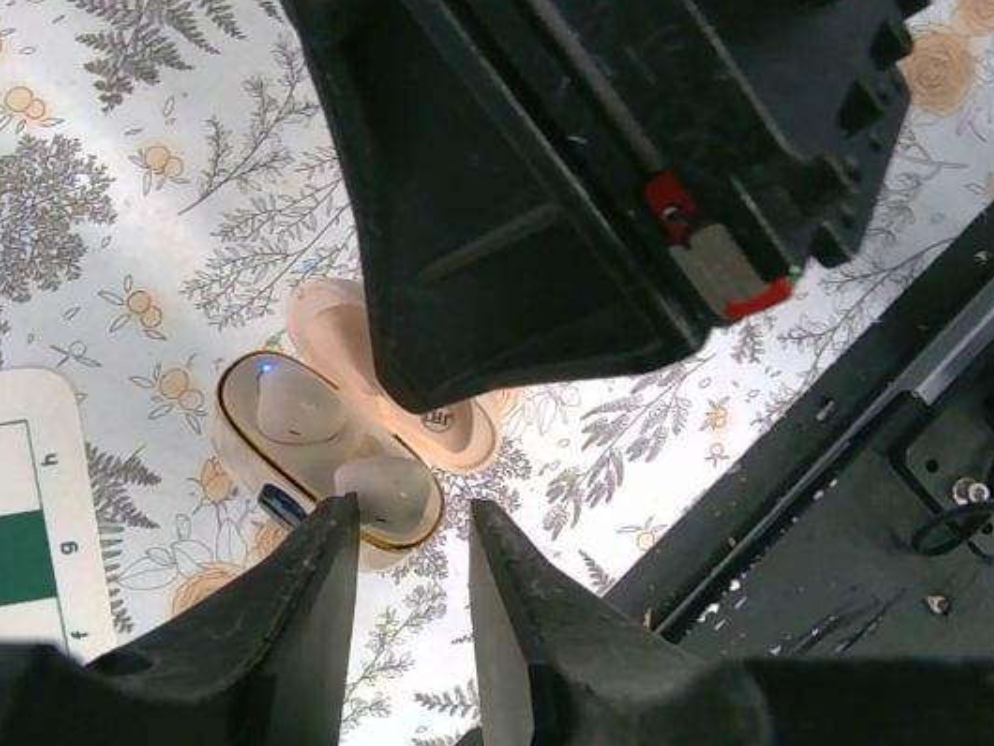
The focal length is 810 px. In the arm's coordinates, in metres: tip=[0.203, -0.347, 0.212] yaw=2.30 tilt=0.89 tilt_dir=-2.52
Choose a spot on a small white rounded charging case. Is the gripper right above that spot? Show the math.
Small white rounded charging case: at (332, 450)
Where the gripper would land: (405, 507)
Gap right in the picture ≈ -0.014 m
Gap up in the picture ≈ 0.011 m
Picture right, in the arm's axes = (cos(yaw), sin(yaw)) = (cos(2.30), sin(2.30)) = (-0.666, 0.746)
Picture up, in the arm's axes = (-sin(yaw), cos(yaw)) = (-0.746, -0.666)
Move = gap right × picture right + gap up × picture up = -0.014 × (-0.666, 0.746) + 0.011 × (-0.746, -0.666) = (0.001, -0.018) m
Target = tip + move = (0.203, -0.347) + (0.001, -0.018) = (0.204, -0.365) m
Length of the move = √(0.001² + (-0.018)²) = 0.018 m
Lined up (within 0.02 m)? 0.018 < 0.02, so yes
